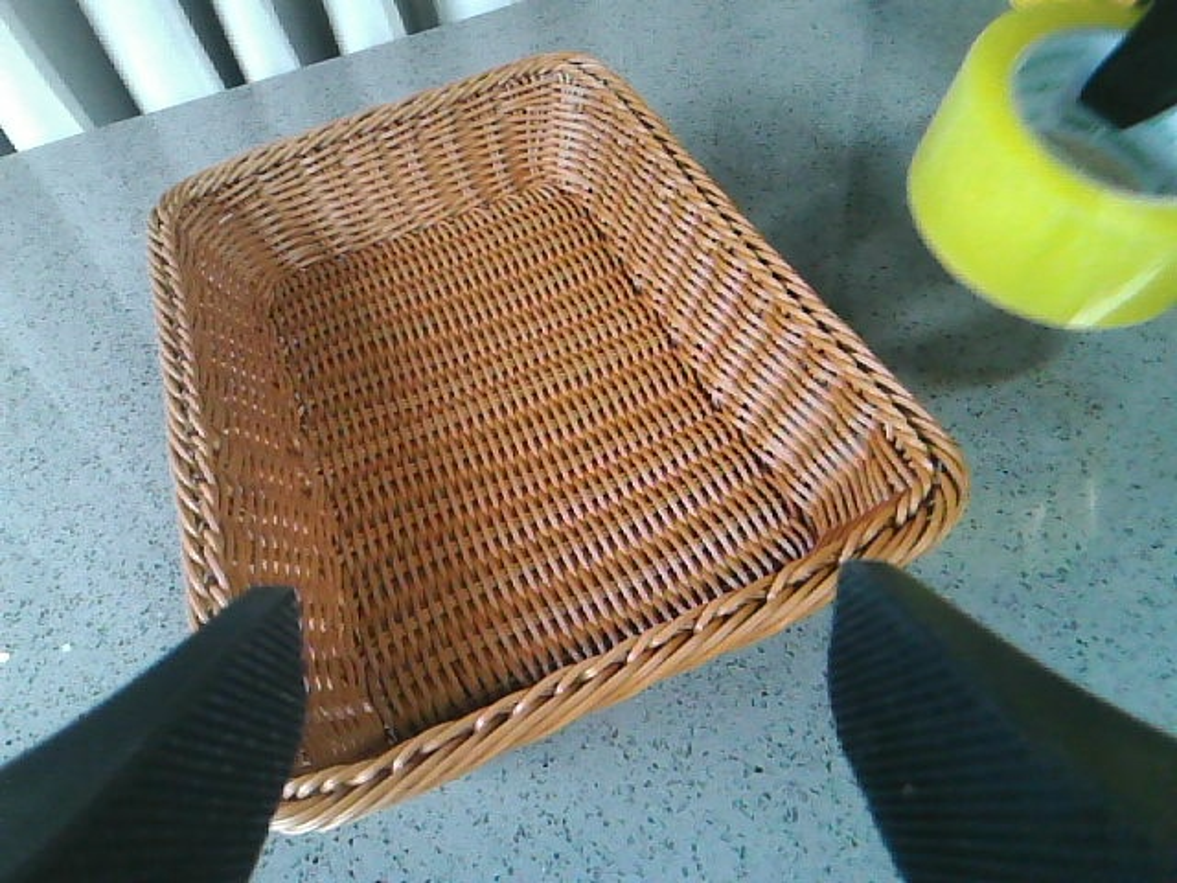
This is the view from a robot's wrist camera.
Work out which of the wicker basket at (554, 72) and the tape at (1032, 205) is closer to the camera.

tape

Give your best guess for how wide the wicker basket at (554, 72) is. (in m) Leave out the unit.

0.240

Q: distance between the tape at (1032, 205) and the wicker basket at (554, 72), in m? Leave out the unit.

0.290

